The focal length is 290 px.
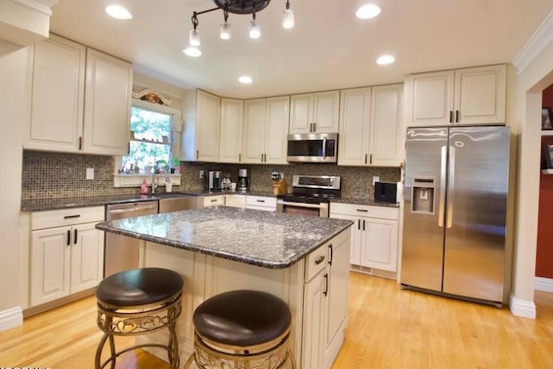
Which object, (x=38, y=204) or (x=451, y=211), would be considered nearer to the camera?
(x=38, y=204)

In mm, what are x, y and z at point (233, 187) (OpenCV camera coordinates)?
(-735, 49, 4878)

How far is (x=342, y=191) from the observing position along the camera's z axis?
4.24m

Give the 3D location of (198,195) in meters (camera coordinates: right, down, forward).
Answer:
(-1.03, 0.14, 3.83)

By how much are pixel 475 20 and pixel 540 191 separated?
2.27m

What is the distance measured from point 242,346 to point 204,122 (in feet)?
11.8

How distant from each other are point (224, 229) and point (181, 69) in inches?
94.0

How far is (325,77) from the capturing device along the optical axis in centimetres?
351

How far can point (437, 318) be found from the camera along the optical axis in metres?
2.61

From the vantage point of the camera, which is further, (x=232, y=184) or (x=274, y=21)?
(x=232, y=184)

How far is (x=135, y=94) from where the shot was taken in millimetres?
3480

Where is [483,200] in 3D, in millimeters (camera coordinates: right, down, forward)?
(1933, 146, 2829)

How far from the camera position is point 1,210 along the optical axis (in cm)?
206

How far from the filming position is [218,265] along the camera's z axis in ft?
5.33

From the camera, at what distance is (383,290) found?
322 cm

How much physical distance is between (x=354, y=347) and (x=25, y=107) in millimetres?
3124

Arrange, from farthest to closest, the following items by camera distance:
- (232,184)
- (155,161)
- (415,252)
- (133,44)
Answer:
(232,184)
(155,161)
(415,252)
(133,44)

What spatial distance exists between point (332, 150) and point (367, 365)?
103 inches

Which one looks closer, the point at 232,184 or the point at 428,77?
the point at 428,77

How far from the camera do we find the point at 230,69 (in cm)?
326

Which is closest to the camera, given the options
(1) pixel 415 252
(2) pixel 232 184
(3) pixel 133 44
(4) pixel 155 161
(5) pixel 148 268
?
(5) pixel 148 268

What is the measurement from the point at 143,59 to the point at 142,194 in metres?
1.53

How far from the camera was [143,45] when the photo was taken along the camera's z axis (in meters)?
2.68
